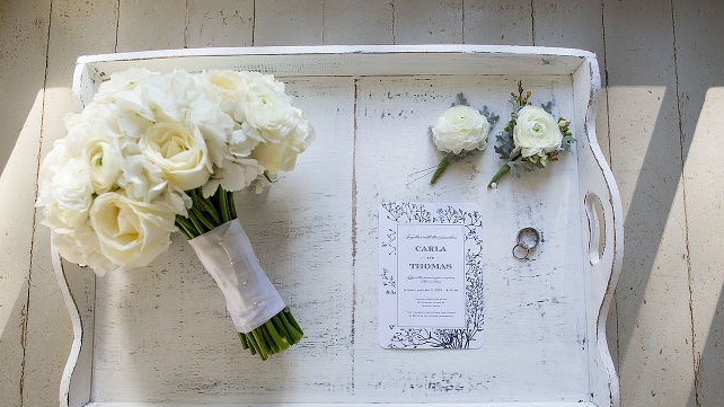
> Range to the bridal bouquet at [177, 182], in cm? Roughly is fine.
It's roughly 77 cm from the lens.
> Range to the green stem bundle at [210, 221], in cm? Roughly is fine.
It's roughly 88 cm from the lens.
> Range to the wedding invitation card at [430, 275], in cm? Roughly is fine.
It's roughly 96 cm from the lens.
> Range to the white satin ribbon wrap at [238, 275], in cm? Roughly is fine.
It's roughly 90 cm from the lens.
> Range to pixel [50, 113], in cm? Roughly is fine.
It's roughly 109 cm from the lens.
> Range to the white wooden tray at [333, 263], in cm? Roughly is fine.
It's roughly 97 cm from the lens.
